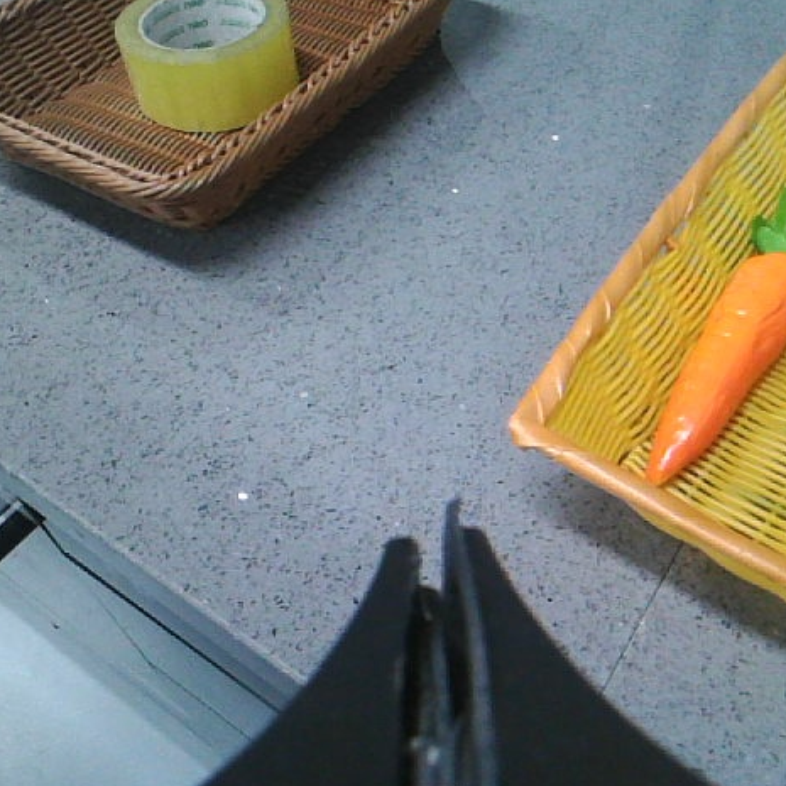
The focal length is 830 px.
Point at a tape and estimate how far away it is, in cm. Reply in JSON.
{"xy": [208, 53], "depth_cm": 50.6}
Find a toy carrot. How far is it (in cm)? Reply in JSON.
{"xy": [756, 315], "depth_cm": 38.5}
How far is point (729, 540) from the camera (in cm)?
28.2
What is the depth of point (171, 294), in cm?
46.8
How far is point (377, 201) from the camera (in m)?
0.513
